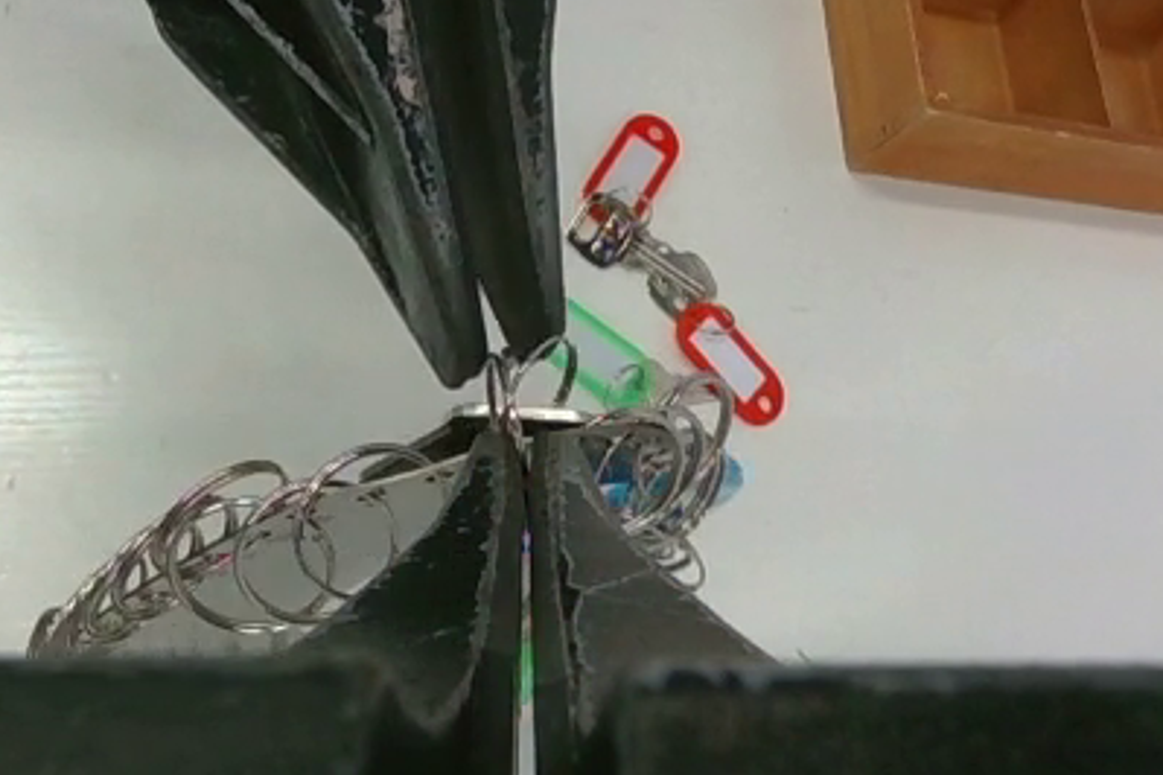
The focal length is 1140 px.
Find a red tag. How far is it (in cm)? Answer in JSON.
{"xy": [709, 336], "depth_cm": 38.8}
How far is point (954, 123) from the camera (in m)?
0.402
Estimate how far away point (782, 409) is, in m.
0.391
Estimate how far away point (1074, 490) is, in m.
0.425
